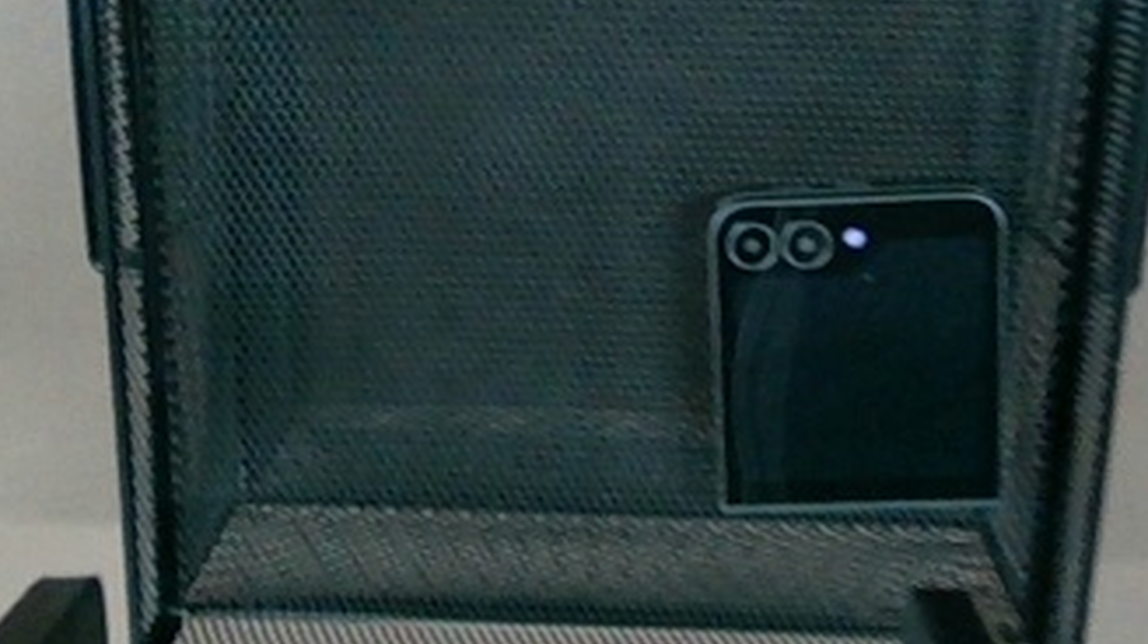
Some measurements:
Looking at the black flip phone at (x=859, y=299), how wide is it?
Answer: Roughly 70 mm.
